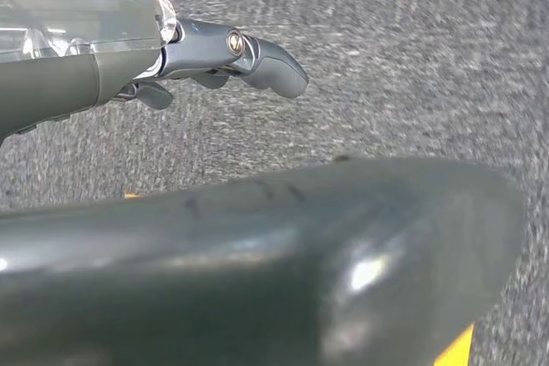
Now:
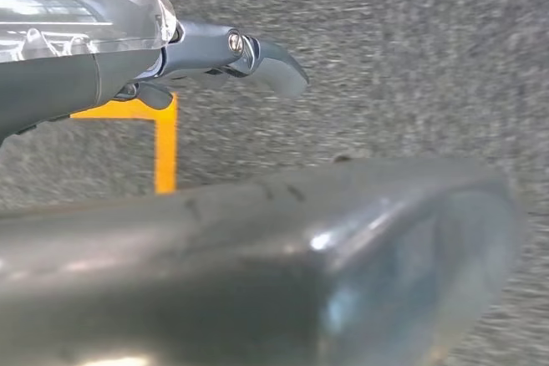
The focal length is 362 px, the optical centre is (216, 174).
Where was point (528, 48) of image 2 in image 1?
out of view
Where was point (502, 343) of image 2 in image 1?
out of view
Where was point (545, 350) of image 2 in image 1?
out of view
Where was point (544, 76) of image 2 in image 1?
out of view
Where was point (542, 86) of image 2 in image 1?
out of view
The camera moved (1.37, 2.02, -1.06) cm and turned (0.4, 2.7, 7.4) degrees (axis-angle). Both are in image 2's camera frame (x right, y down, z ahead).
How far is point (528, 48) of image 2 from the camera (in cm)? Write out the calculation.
Match in image 1: out of view, so can't triangulate
Estimated depth ≈ 44.7 cm
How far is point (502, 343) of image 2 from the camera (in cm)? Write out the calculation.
Match in image 1: out of view, so can't triangulate
Estimated depth ≈ 45.3 cm
